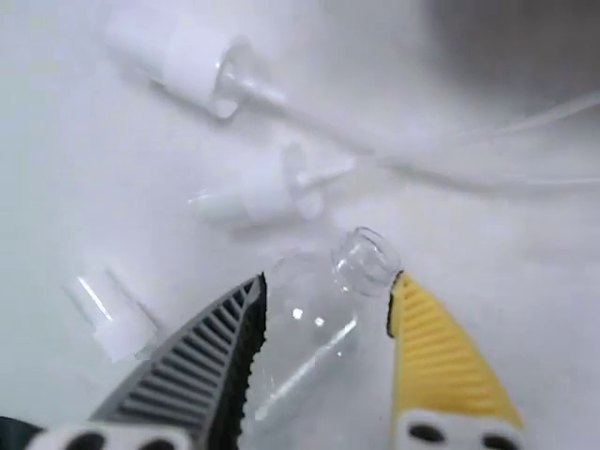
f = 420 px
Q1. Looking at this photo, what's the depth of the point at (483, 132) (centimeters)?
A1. Approximately 12.2 cm.

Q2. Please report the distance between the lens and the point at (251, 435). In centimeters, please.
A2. I'd say 20.9 cm.

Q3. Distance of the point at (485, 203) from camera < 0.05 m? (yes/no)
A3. no

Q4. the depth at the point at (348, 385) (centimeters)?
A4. It's 17.7 cm away.

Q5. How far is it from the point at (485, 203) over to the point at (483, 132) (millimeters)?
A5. Around 22 mm, point to point.

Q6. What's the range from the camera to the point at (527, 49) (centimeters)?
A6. Estimated at 11.1 cm.

